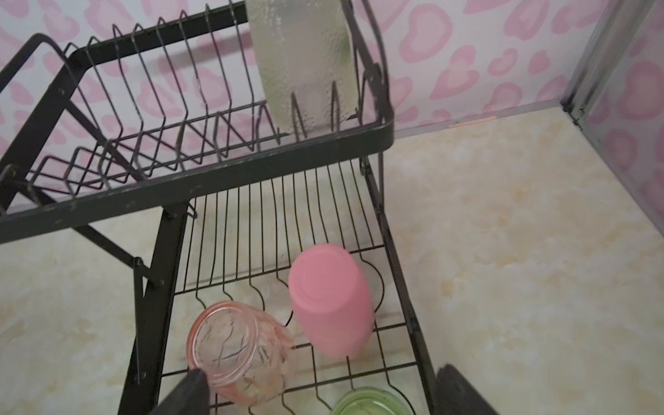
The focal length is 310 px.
Which has more distance from the camera: point (602, 272) or point (548, 185)? Answer in a sentence. In this photo, of point (548, 185) and point (602, 272), the more distant one is point (548, 185).
Between point (177, 412) and point (159, 282), what's closest to the camera? Answer in a sentence. Comparing point (177, 412) and point (159, 282), the smaller distance from the camera belongs to point (177, 412).
nearer the camera? point (452, 372) or point (79, 293)
Answer in a sentence. Of point (452, 372) and point (79, 293), nearest the camera position is point (452, 372).
dist point (177, 412) to point (218, 364)? A rough figure will do. Tell me briefly. The distance of point (177, 412) from point (218, 364) is about 19 cm.
How far does point (218, 364) lie from the point of view of this shot? A rough figure will do. Answer in a sentence. From the look of it, point (218, 364) is 24 cm from the camera.
Give me the direct distance from point (159, 282) to point (452, 372). A rough figure will do. Answer in a sentence. In the real scene, point (159, 282) and point (452, 372) are separated by 36 cm, point to point.
How far is point (602, 272) to point (548, 185)? A rough figure will do. Answer in a sentence. Point (548, 185) lies at a distance from point (602, 272) of about 12 cm.
